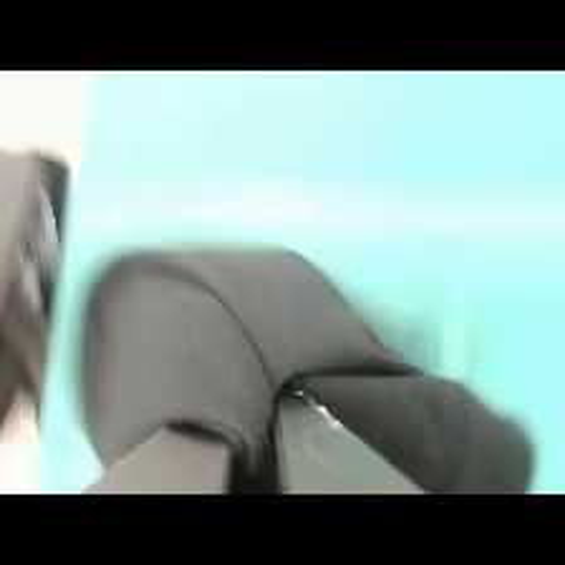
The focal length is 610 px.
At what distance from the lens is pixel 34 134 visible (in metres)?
0.591
